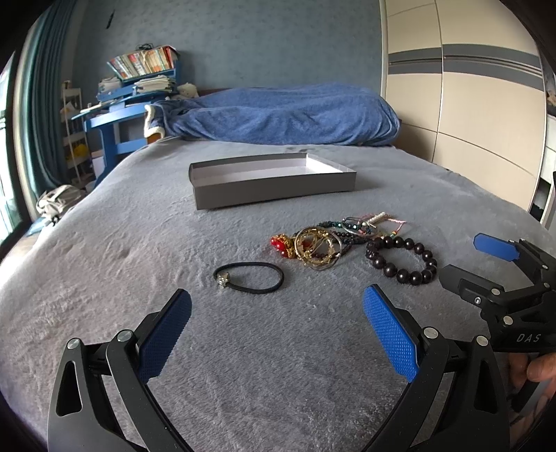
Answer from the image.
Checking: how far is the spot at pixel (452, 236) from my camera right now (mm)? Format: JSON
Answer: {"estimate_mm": 254}
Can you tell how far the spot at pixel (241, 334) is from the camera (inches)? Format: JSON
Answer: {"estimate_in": 5}
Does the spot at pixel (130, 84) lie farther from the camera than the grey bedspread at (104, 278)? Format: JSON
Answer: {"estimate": true}
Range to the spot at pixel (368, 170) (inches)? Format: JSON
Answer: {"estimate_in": 22}
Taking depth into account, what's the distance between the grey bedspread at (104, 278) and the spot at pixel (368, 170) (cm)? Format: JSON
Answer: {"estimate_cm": 63}
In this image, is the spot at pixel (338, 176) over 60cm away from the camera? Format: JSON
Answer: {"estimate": false}
